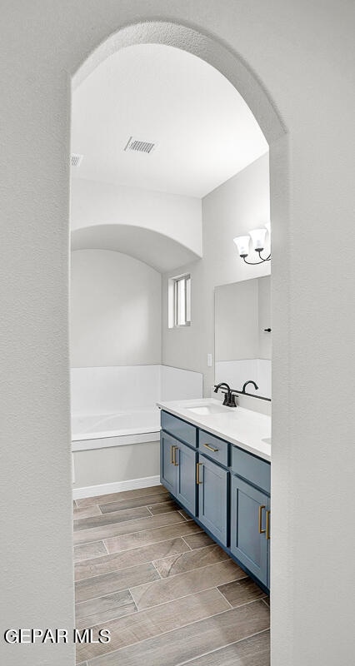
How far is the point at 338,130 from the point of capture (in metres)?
1.41

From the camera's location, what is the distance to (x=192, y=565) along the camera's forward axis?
2463mm

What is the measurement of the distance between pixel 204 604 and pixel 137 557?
621mm

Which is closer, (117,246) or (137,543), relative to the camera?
(137,543)

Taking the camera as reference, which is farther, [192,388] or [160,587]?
[192,388]

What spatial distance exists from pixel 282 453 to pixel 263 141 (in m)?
2.22

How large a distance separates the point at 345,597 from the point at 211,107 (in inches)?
98.5

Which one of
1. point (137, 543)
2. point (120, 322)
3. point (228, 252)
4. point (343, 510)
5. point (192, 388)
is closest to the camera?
point (343, 510)

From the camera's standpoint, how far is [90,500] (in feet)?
11.6

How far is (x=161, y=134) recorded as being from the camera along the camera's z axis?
266cm

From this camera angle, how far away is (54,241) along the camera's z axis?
0.97 metres

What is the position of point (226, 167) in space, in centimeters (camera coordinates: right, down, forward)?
(39, -132, 316)

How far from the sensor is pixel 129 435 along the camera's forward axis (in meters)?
3.74

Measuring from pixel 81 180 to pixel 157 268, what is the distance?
1673 millimetres

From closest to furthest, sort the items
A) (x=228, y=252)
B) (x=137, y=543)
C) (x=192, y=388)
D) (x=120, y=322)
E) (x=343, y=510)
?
(x=343, y=510), (x=137, y=543), (x=228, y=252), (x=192, y=388), (x=120, y=322)

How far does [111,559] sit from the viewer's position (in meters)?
2.57

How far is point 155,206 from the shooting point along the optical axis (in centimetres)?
368

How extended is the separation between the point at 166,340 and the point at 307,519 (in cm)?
358

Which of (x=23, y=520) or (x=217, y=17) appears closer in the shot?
(x=23, y=520)

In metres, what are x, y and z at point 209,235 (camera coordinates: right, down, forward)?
(0.30, -0.92, 3.69)

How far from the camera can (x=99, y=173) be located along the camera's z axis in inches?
132

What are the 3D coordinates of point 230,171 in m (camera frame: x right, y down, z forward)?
(0.43, -1.32, 3.22)

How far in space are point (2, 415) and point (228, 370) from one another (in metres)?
2.62
